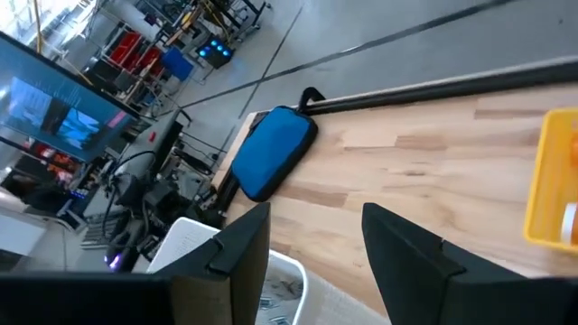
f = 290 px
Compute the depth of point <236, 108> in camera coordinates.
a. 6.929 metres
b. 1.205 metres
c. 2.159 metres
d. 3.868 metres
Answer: d
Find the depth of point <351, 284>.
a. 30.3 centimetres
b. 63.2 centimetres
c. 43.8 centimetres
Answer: c
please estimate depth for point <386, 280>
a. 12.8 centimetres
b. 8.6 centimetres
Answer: b
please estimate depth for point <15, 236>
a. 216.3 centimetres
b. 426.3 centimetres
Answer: b
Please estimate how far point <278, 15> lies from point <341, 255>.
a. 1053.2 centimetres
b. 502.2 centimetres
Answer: b
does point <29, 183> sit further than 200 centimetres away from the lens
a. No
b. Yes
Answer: b
